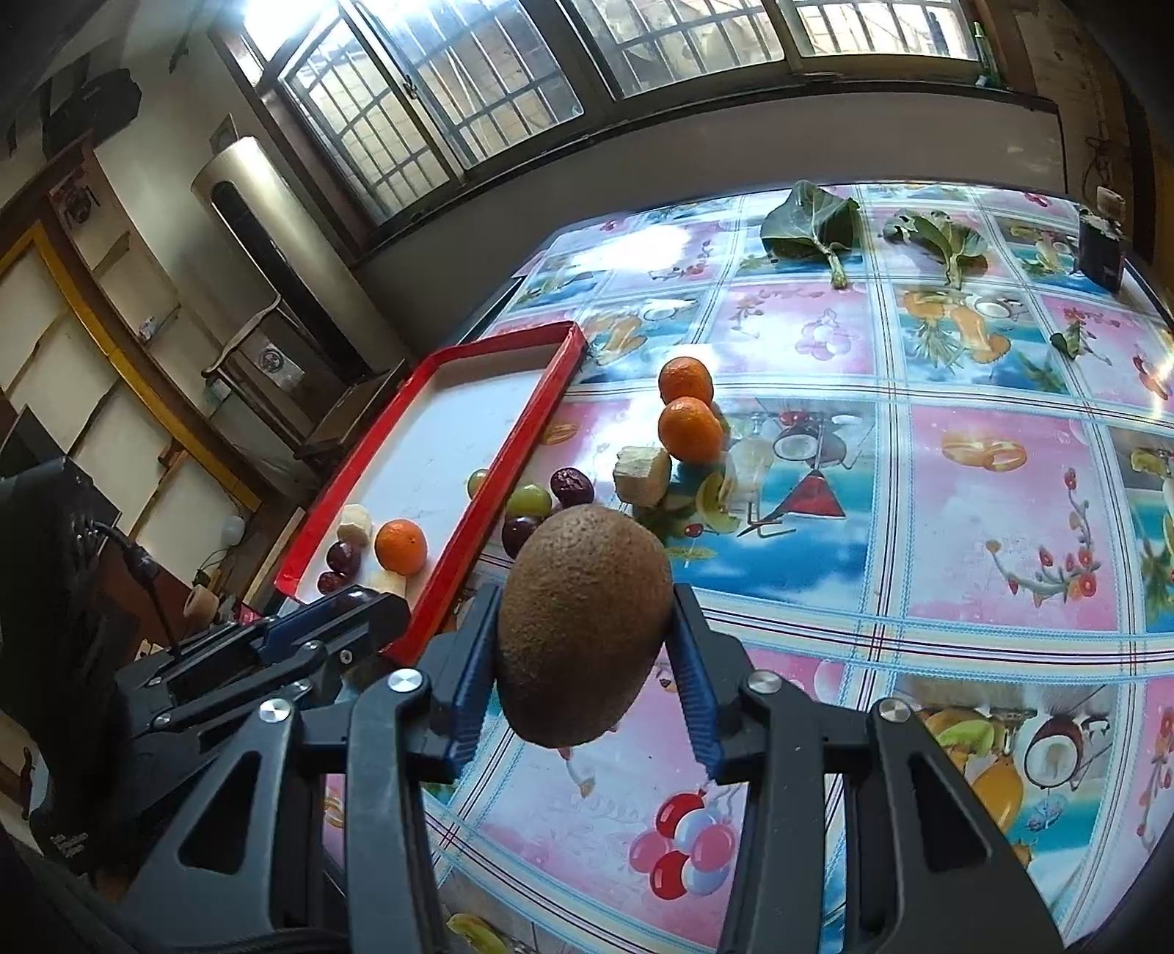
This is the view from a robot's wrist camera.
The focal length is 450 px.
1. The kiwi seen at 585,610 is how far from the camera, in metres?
About 0.084 metres.
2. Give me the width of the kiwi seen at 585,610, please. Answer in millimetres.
35 millimetres, roughly.
